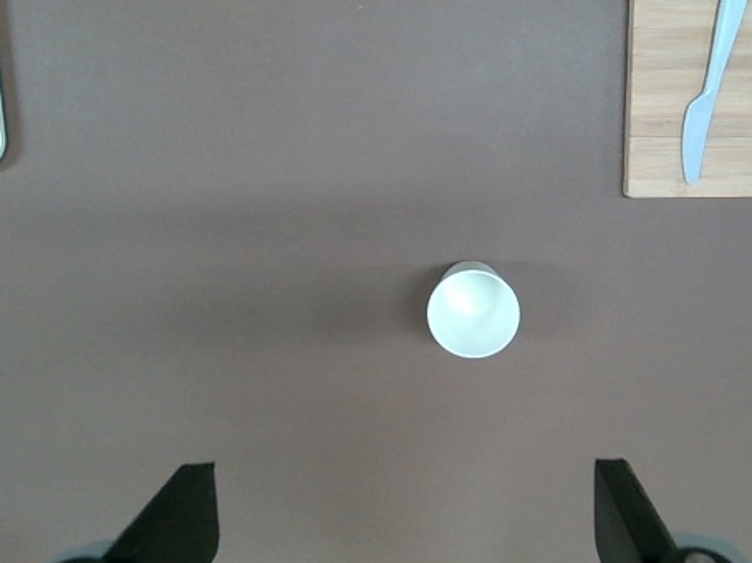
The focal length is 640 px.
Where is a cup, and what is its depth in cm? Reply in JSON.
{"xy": [474, 310], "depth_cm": 56.3}
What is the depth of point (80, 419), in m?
0.636
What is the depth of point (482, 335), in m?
0.550
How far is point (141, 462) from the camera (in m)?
0.644
